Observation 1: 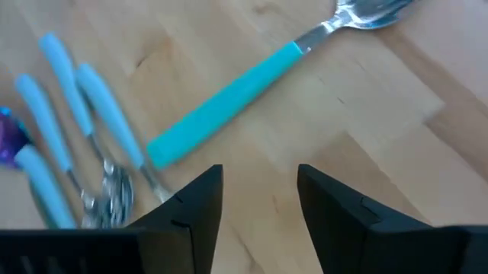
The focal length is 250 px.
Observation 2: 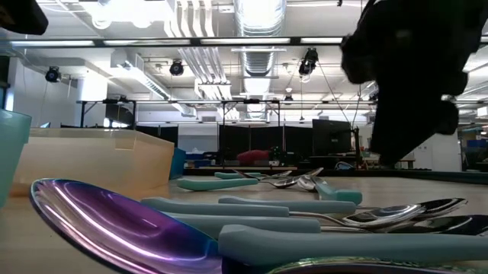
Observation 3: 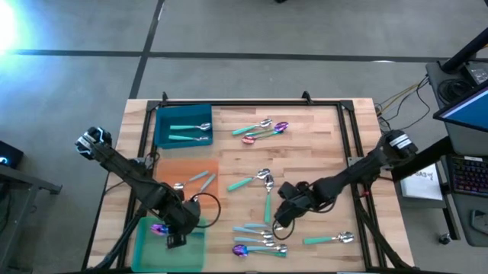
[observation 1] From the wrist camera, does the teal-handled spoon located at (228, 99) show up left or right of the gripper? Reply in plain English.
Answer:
Left, judging by the image.
